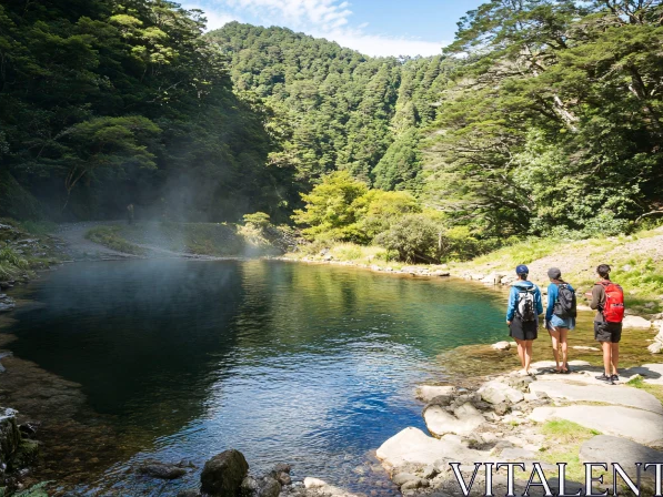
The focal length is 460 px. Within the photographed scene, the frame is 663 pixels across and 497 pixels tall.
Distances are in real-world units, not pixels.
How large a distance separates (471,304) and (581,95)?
49.3 feet

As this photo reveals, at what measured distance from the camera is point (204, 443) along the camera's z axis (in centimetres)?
541

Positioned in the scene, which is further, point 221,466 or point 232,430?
point 232,430

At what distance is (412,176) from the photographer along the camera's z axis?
71.6 m

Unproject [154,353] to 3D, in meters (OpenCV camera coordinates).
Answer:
(-3.60, 2.14, 9.11)

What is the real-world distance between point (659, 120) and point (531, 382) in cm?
2122

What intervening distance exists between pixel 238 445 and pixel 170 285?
14211 millimetres

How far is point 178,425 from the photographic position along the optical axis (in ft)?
19.2

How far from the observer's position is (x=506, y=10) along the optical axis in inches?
990

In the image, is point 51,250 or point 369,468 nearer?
point 369,468

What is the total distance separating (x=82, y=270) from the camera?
859 inches

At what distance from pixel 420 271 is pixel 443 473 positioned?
20414mm

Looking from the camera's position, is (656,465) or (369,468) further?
(369,468)

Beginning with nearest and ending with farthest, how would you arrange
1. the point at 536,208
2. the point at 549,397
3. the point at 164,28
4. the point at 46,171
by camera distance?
the point at 549,397
the point at 536,208
the point at 46,171
the point at 164,28

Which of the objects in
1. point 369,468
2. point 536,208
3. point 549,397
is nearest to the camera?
point 369,468

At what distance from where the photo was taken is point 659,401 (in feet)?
19.1

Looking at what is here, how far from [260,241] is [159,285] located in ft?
73.6

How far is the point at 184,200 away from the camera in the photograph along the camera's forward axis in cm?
4460

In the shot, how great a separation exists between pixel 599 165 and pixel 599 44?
526 centimetres

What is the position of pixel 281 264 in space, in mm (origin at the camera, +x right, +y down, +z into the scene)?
(-3391, 1084, 30550)

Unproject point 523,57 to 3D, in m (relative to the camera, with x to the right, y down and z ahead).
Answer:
(10.48, -10.51, 25.84)

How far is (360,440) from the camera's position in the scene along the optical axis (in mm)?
5595

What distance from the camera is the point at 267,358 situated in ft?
29.5
